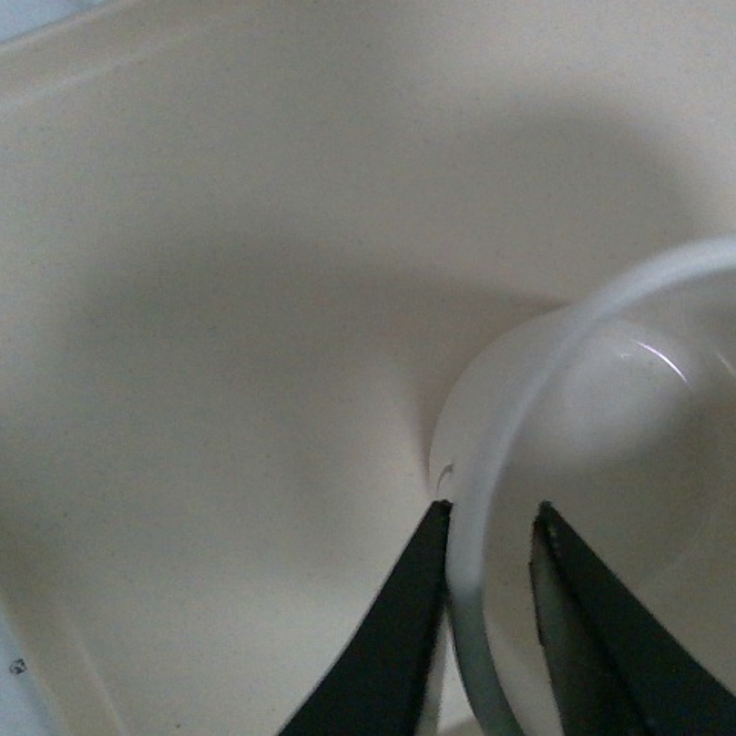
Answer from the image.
Prompt: What distance is the mug at 670,462 from the robot's fingertips in mm?
Response: 86 millimeters.

Prompt: what correction lines the end effector up with the plate at 197,307? horizontal and vertical
Give it in mm.
Response: Left 67 millimeters, then up 6 millimeters.

Prompt: How far is the plate at 197,307 in front of your fingers, counting only the gripper's forward direction in mm?
Response: 69 millimeters.

